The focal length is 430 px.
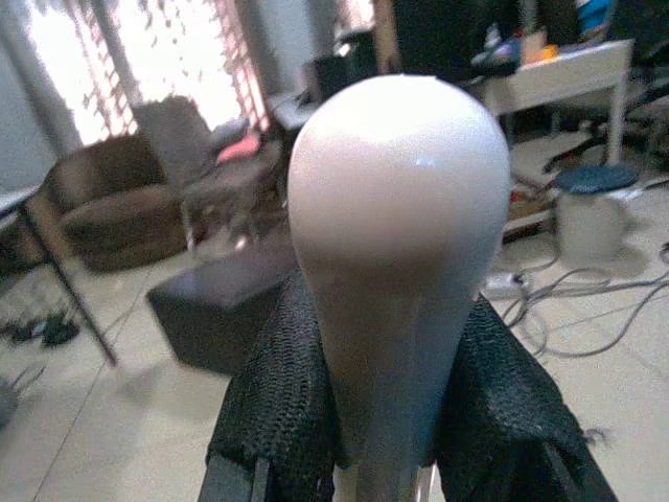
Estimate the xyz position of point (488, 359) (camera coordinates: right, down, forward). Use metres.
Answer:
(0.022, 0.016, 0.063)

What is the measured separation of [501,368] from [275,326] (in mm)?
34

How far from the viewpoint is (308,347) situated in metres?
0.063

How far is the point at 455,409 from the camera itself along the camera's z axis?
0.065 meters

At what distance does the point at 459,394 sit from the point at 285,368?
2.6cm

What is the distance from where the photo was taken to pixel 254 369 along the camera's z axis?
0.206ft

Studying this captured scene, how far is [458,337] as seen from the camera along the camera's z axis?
55 mm

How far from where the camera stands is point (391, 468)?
0.071 m

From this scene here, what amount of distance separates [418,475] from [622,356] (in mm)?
1195

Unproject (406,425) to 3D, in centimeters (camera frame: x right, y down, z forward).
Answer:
(1.0, 2.5, 6.2)

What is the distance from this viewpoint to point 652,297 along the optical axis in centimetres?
117.5

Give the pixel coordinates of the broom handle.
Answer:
(398, 251)

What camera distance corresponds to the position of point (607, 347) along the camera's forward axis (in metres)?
1.063

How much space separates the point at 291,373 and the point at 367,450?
0.064 feet

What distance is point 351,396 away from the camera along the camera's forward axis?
0.060 m
